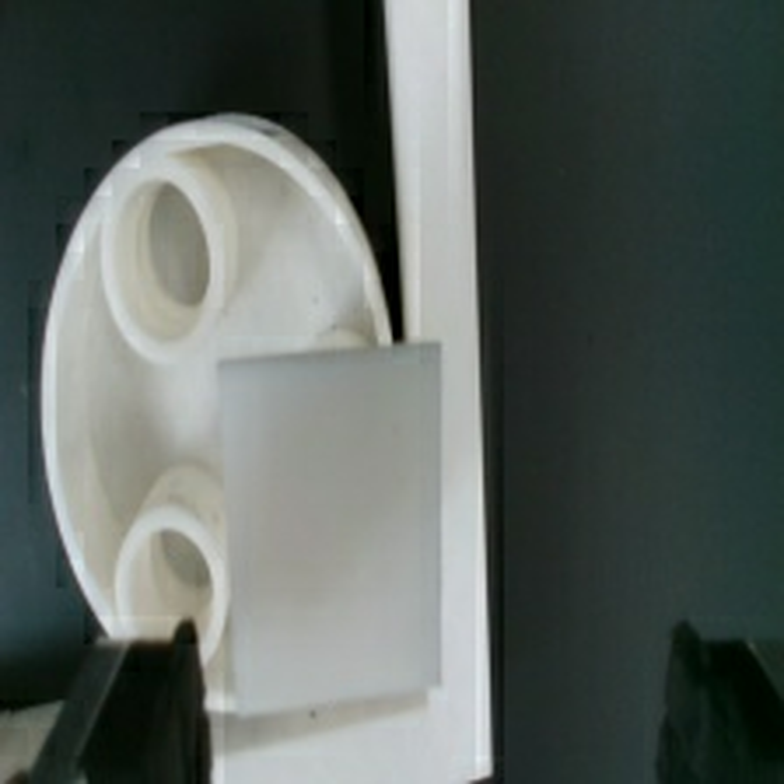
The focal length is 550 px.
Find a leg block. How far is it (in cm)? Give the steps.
Position in the image: (334, 526)
Edges: (229, 532), (439, 523)
Size in pixels = sqrt((439 - 229)^2 + (532 - 523)^2) = 210 px
Actual size ≈ 3.4 cm
Depth = focal length * actual size / size in pixels = 550 * 3.4 / 210 = 8.9 cm
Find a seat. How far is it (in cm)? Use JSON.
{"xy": [159, 351], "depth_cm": 15.5}
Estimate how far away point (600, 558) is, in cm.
21.0
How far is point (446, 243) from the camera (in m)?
0.154
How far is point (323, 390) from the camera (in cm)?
8.8
